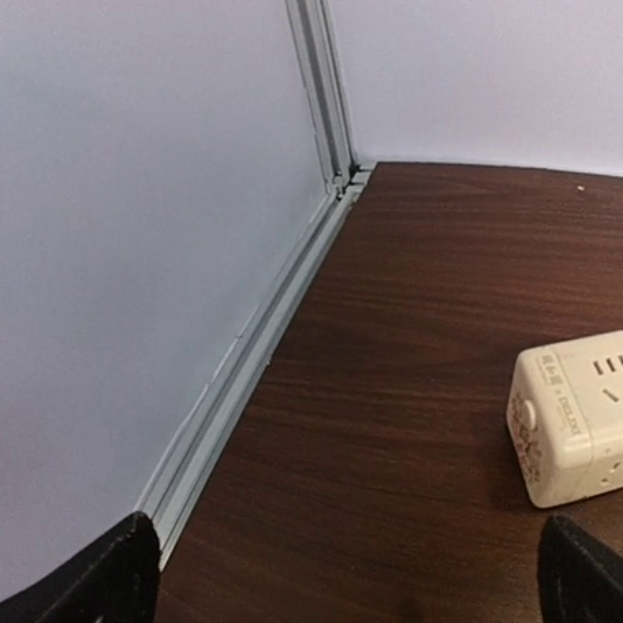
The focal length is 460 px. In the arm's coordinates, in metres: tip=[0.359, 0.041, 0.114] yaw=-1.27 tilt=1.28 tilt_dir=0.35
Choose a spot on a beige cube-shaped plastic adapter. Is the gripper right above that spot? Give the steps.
Beige cube-shaped plastic adapter: at (592, 417)
Going straight down, the gripper lands at: (389, 621)
Offset right in the image ≈ 0.086 m
Offset up in the image ≈ 0.054 m
Image right, in the arm's axes = (cos(yaw), sin(yaw)) = (cos(-1.27), sin(-1.27)) = (0.296, -0.955)
Image up, in the arm's axes = (-sin(yaw), cos(yaw)) = (0.955, 0.296)
Move = offset right × image right + offset up × image up = 0.086 × (0.296, -0.955) + 0.054 × (0.955, 0.296) = (0.077, -0.066) m
New position = tip + move = (0.359, 0.041) + (0.077, -0.066) = (0.436, -0.025) m
Distance to move = √(0.077² + (-0.066)²) = 0.101 m
Lined up (within 0.02 m)? 0.101 ≥ 0.02, so no
